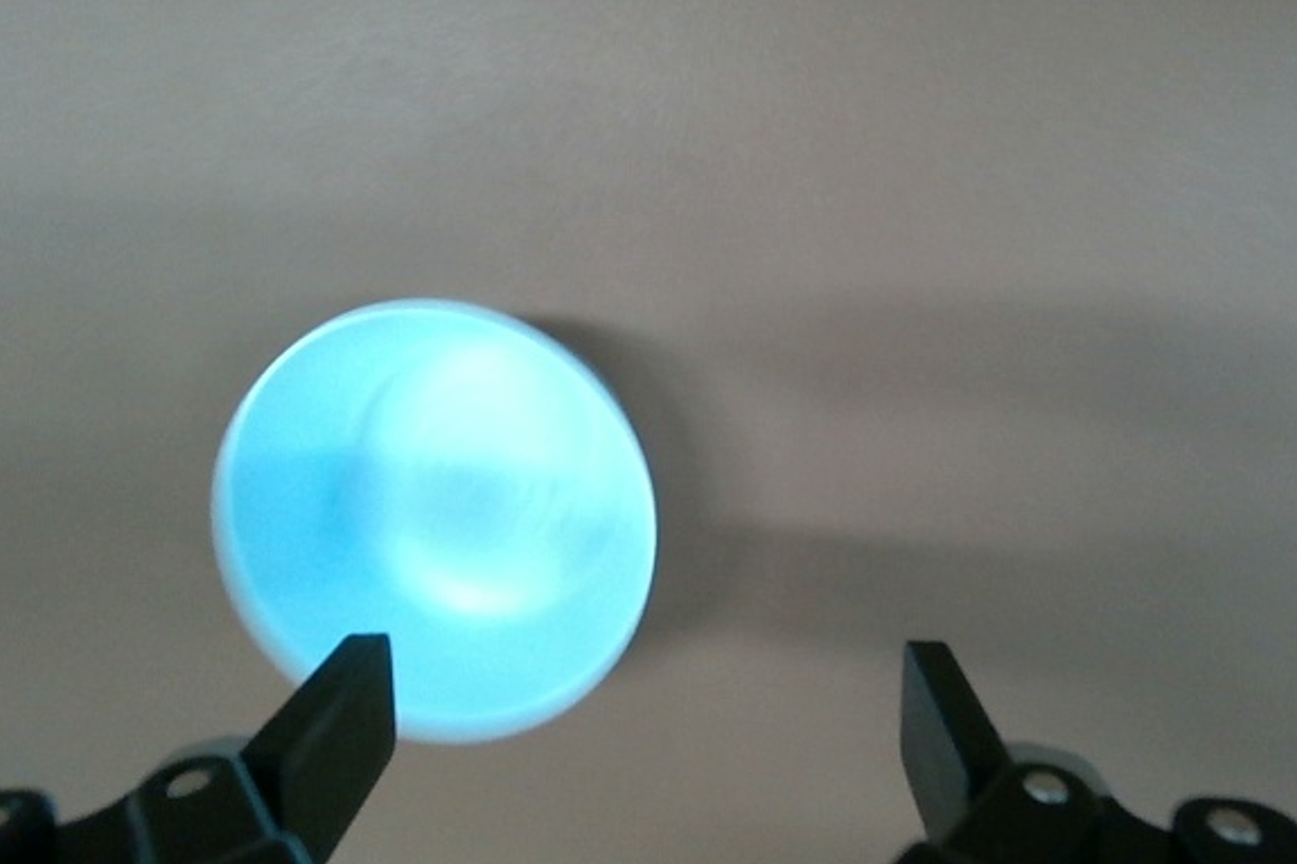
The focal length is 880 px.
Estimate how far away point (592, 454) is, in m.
0.264
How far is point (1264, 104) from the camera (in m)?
0.242
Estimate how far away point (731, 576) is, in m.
0.272
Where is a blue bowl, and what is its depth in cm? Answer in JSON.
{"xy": [434, 483], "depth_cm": 27.2}
